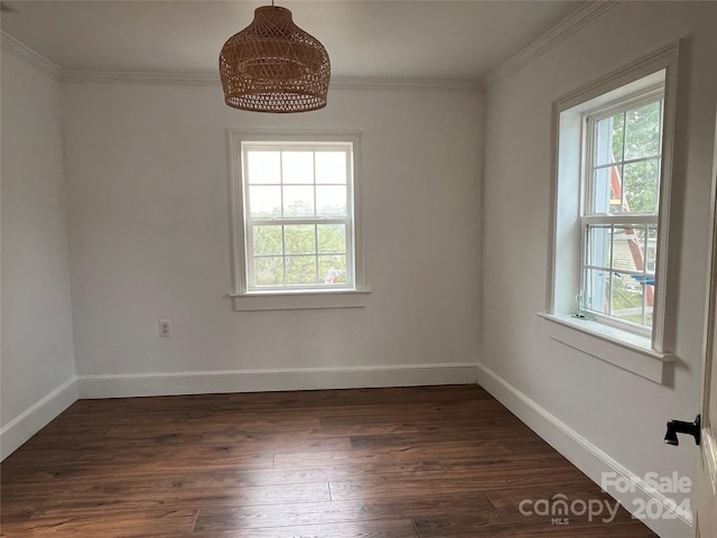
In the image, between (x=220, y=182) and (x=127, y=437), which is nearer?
(x=127, y=437)

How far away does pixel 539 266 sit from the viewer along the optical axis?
291cm

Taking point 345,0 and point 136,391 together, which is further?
point 136,391

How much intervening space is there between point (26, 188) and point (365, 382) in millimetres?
2656

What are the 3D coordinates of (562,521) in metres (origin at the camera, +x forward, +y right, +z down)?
(2.09, 0.90, 1.11)

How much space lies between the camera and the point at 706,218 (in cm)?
173

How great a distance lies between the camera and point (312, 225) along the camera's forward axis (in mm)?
3713

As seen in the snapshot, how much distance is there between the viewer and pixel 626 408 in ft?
7.13

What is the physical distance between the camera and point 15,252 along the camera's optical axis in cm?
279

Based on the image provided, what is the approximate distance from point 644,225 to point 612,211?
0.96ft

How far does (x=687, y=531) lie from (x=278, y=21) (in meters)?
2.52

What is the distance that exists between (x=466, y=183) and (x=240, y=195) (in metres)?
1.74

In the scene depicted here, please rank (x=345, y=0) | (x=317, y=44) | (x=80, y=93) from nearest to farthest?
1. (x=317, y=44)
2. (x=345, y=0)
3. (x=80, y=93)

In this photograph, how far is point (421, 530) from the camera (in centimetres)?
202

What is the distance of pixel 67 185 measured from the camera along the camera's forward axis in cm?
341

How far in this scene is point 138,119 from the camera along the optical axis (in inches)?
134

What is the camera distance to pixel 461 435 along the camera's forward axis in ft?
9.59

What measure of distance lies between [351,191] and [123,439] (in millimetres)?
2287

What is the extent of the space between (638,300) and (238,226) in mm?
2627

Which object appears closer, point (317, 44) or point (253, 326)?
point (317, 44)

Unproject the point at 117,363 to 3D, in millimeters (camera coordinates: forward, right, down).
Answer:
(3578, -1815, 712)

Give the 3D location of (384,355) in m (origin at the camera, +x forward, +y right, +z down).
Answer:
(3.80, 0.21, 0.69)

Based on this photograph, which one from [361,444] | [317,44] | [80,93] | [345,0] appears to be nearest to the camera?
[317,44]
